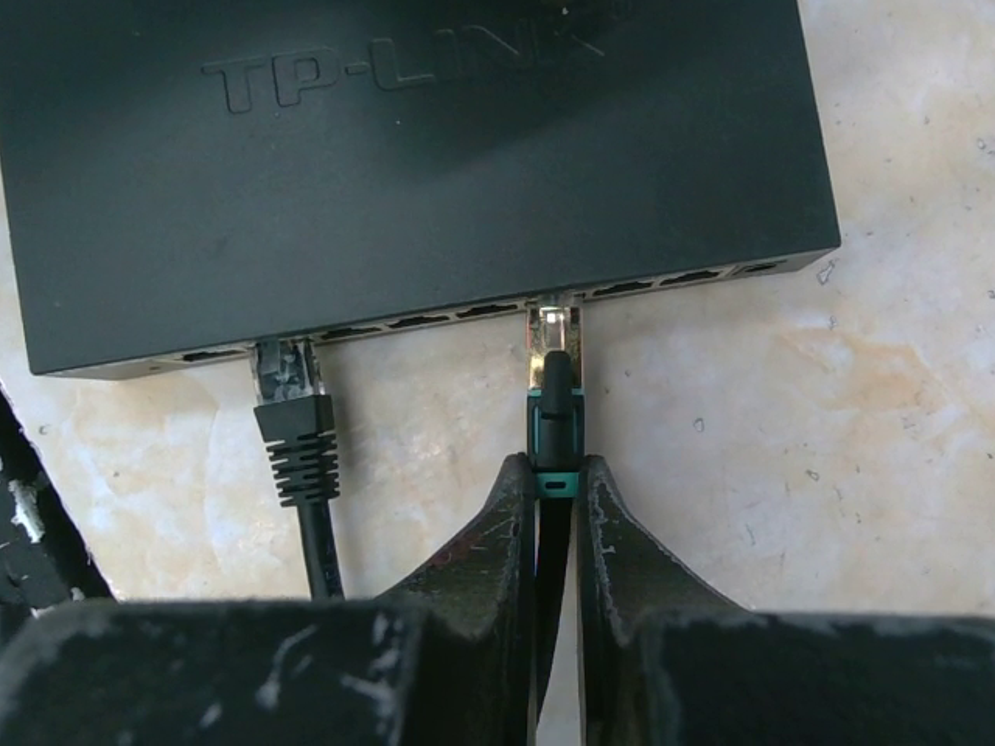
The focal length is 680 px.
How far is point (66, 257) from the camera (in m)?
0.124
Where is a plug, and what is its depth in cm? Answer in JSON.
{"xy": [554, 367], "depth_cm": 13.2}
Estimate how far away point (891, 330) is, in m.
0.157
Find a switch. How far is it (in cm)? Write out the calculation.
Position in the image: (389, 156)
Edge pixels: (5, 195), (811, 85)
Size in the image = sqrt((811 - 5)^2 + (195 - 85)^2) = 813 px
Real size: about 15.4 cm
Depth = focal length * real size / size in the image = 680 * 15.4 / 813 = 12.9 cm
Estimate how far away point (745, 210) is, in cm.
13.1
